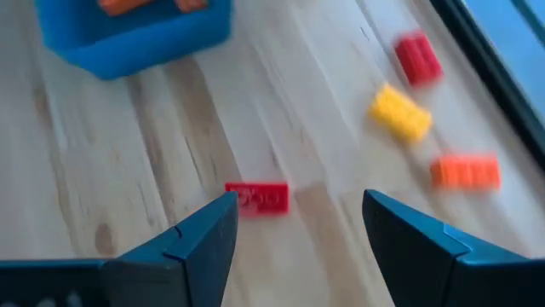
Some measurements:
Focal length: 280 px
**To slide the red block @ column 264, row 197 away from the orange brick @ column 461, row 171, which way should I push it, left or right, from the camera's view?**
left

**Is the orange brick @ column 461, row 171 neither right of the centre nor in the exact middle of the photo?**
no

